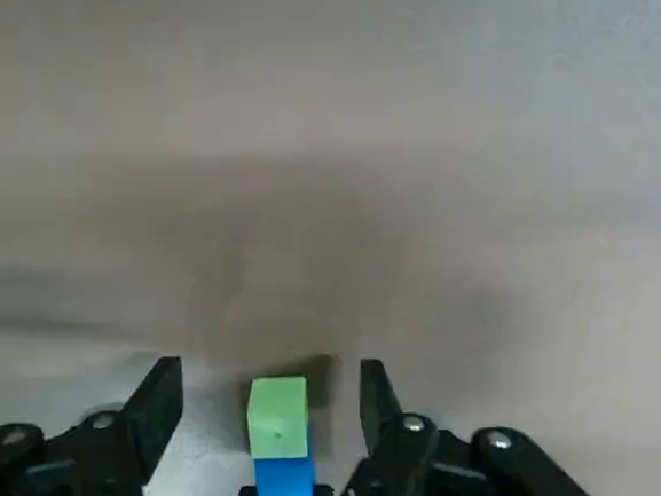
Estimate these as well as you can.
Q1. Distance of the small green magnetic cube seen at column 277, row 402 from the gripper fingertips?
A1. 0.4 in

